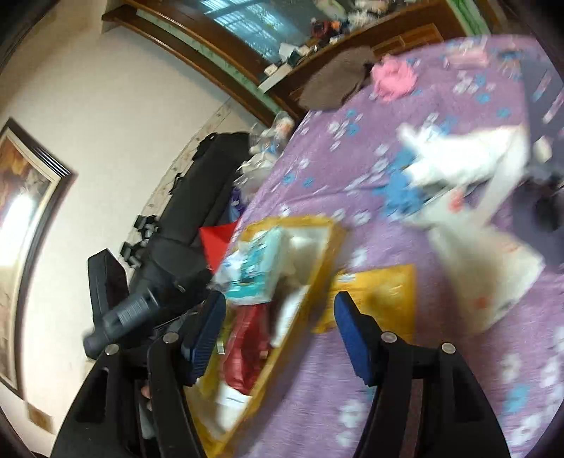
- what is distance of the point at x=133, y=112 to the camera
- Close to 105.8 cm.
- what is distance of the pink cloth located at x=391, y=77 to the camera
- Close to 27.5 cm.
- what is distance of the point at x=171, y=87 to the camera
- Close to 119.2 cm.
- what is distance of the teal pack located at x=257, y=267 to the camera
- Close to 18.5 cm.
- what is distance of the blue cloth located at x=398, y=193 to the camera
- Close to 17.2 cm.
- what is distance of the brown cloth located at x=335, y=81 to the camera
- Close to 40.9 cm.
